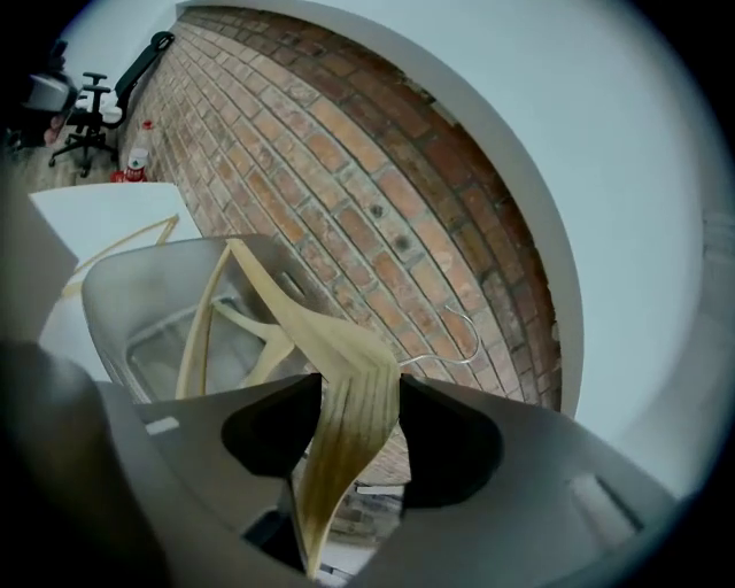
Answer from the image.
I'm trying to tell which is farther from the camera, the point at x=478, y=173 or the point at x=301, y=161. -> The point at x=301, y=161, by depth.
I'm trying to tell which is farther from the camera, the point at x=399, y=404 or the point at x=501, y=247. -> The point at x=501, y=247, by depth.
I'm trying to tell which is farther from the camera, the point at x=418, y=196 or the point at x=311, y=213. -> The point at x=311, y=213, by depth.
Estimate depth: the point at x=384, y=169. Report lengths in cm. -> Approximately 30 centimetres.
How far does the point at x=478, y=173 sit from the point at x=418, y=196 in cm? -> 13 centimetres or so.
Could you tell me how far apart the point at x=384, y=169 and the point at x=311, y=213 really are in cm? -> ~18 centimetres
